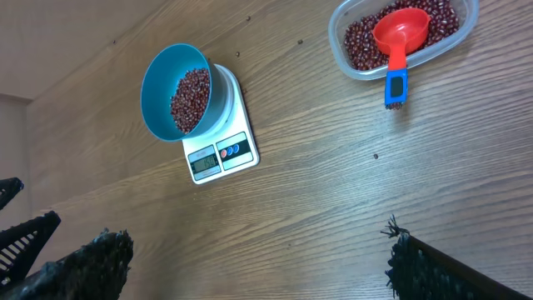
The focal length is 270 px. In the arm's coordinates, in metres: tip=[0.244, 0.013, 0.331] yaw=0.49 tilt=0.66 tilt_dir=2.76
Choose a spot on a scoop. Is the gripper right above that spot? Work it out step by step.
Scoop: pixel (400, 29)
Where the gripper would land: (369, 186)
Gap right in the picture ≈ 0.048 m
Gap up in the picture ≈ 0.210 m
Picture right, in the arm's axes = (cos(yaw), sin(yaw)) = (cos(0.49), sin(0.49)) = (0.882, 0.471)
Picture up, in the arm's axes = (-sin(yaw), cos(yaw)) = (-0.471, 0.882)
Move = gap right × picture right + gap up × picture up = 0.048 × (0.882, 0.471) + 0.210 × (-0.471, 0.882) = (-0.057, 0.208) m
New position = tip + move = (0.244, 0.013) + (-0.057, 0.208) = (0.187, 0.221) m
Length of the move = √((-0.057)² + 0.208²) = 0.216 m
Lined up (within 0.02 m)? 0.216 ≥ 0.02, so no
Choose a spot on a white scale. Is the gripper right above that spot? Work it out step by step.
White scale: pixel (221, 151)
Where the gripper would land: (369, 186)
Gap right in the picture ≈ -0.257 m
Gap up in the picture ≈ 0.056 m
Picture right, in the arm's axes = (cos(yaw), sin(yaw)) = (cos(0.49), sin(0.49)) = (0.882, 0.471)
Picture up, in the arm's axes = (-sin(yaw), cos(yaw)) = (-0.471, 0.882)
Move = gap right × picture right + gap up × picture up = -0.257 × (0.882, 0.471) + 0.056 × (-0.471, 0.882) = (-0.253, -0.072) m
New position = tip + move = (0.244, 0.013) + (-0.253, -0.072) = (-0.009, -0.059) m
Length of the move = √((-0.253)² + (-0.072)²) = 0.263 m
Lined up (within 0.02 m)? 0.263 ≥ 0.02, so no
